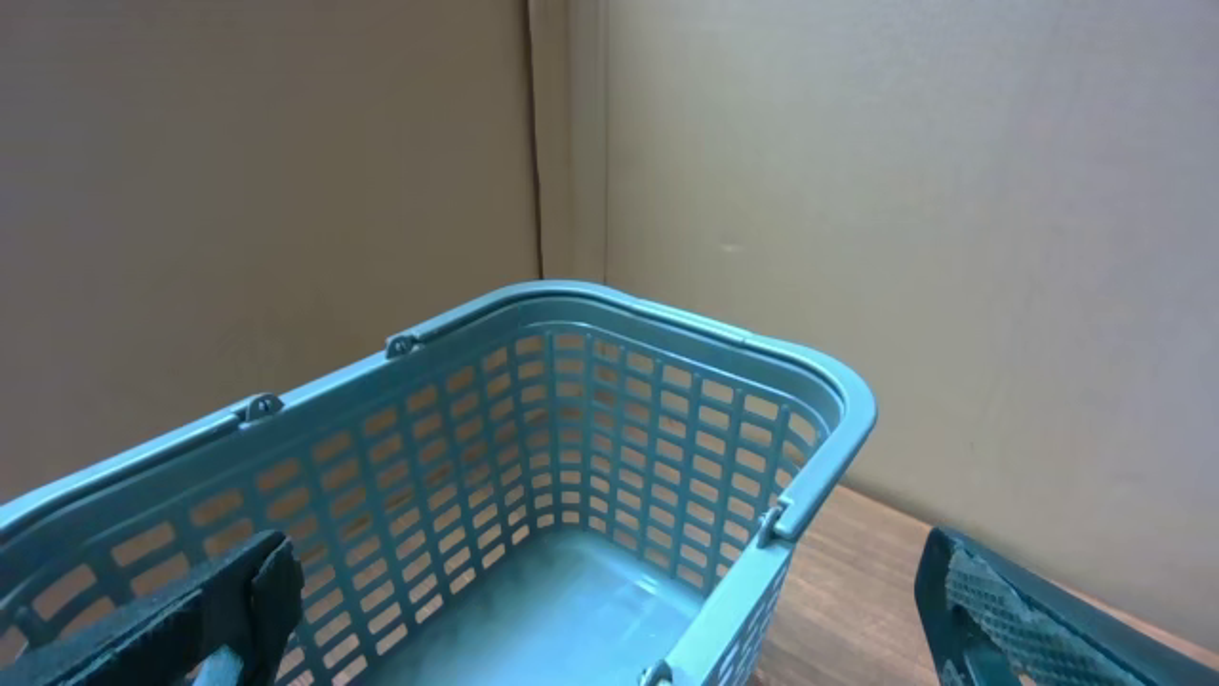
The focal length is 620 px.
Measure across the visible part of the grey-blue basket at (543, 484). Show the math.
Actual size ≈ 38.3 cm
Edge pixels: (54, 483), (835, 483)
Size in pixels = 835 - 54 = 781 px
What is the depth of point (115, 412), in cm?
47.0
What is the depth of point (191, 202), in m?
0.47
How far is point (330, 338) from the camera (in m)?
0.59
